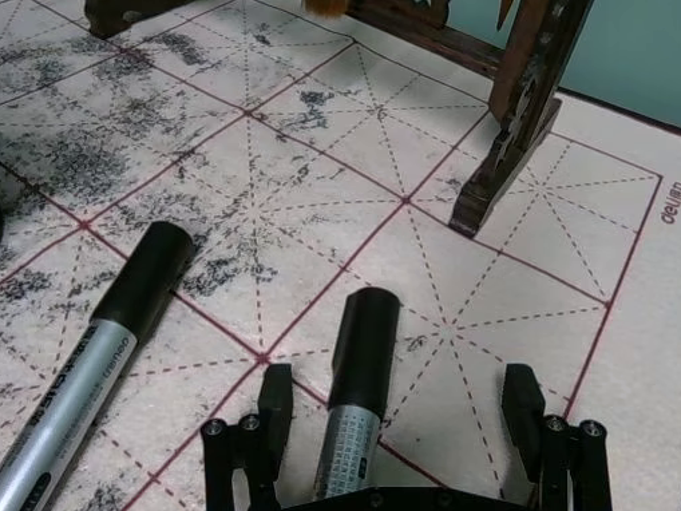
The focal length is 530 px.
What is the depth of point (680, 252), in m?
0.24
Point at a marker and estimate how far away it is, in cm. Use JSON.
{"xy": [7, 508], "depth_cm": 13.8}
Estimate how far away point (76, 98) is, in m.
0.28
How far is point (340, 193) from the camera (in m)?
0.25
